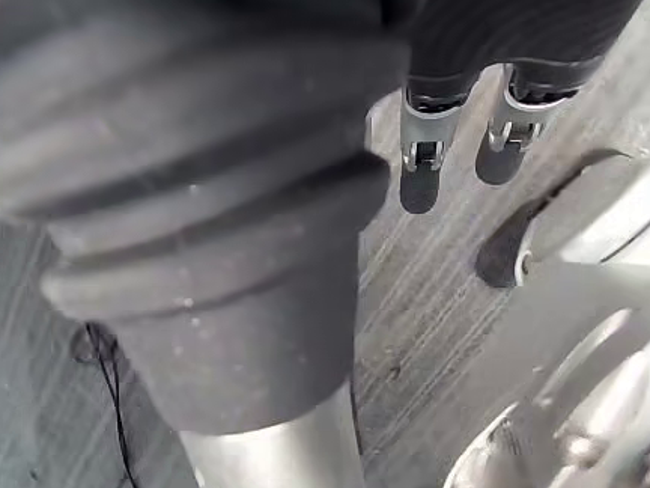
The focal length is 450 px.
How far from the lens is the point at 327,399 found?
0.225ft

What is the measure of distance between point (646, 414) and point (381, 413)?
1.711 feet

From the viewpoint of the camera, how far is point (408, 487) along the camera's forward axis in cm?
63.9

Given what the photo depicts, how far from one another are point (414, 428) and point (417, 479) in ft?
0.26

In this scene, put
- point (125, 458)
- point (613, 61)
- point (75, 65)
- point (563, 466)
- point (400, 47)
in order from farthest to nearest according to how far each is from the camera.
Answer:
point (125, 458)
point (613, 61)
point (563, 466)
point (400, 47)
point (75, 65)

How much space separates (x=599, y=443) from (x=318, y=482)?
0.13m

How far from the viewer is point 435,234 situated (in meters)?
0.60

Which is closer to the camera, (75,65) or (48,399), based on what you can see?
(75,65)

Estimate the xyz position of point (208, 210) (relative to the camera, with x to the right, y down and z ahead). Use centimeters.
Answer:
(-1.4, -0.4, 5.4)

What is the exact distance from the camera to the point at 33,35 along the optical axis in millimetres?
45

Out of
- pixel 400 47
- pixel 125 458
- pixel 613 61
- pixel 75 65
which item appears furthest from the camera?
pixel 125 458

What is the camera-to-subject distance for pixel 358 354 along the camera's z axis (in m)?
0.64

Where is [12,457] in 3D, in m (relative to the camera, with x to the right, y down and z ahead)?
(-0.650, 0.441, 0.841)

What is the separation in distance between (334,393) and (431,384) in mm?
595

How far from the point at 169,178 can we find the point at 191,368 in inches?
1.05

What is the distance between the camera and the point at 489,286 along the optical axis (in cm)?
59.3

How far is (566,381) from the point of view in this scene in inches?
7.07

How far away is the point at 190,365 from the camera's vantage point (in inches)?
2.39

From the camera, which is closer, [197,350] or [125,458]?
[197,350]

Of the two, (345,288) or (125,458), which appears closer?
(345,288)

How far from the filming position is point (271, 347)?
0.06 metres

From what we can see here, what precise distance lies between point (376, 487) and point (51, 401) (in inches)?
24.78

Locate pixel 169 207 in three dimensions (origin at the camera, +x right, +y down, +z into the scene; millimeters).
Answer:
(-18, -4, 52)
